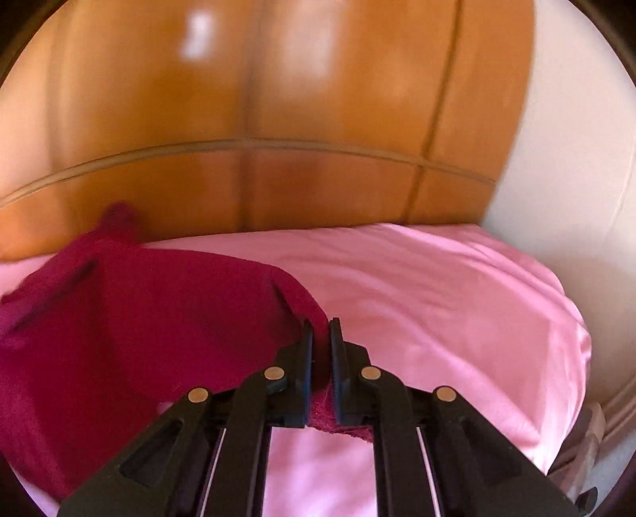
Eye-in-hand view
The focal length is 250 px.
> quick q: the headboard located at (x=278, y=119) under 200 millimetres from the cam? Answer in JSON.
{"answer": false}
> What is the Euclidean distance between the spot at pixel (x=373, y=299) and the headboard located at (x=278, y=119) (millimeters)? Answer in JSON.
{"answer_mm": 320}
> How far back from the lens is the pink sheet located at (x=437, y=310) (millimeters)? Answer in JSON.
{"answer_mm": 332}
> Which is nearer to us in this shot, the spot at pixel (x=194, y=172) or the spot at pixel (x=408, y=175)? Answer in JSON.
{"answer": "spot at pixel (x=194, y=172)"}
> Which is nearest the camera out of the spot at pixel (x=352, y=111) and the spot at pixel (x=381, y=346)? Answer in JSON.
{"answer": "spot at pixel (x=381, y=346)"}
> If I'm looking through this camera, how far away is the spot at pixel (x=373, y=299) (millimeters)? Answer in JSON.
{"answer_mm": 341}
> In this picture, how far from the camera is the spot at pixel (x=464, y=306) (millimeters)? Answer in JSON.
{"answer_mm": 341}
